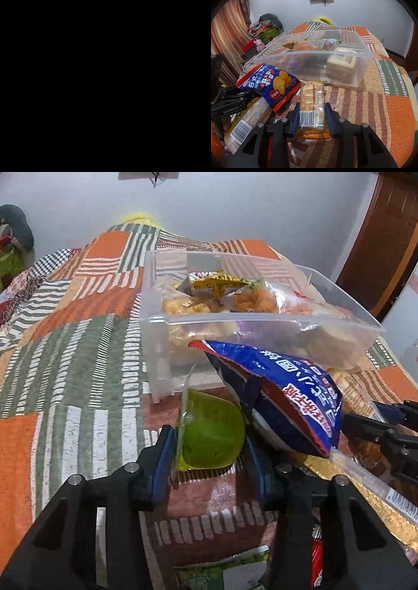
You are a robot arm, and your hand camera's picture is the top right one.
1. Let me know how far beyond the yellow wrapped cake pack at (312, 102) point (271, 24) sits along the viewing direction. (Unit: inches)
about 40 inches
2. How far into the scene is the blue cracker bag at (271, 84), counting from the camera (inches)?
about 4 inches
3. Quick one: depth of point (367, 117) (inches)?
about 4 inches
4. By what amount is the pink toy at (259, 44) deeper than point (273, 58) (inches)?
about 26 inches
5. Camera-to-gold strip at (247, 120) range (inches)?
about 3 inches
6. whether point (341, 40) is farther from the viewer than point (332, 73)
yes
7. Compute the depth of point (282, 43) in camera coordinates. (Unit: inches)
about 10 inches
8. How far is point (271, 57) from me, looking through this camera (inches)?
about 5 inches
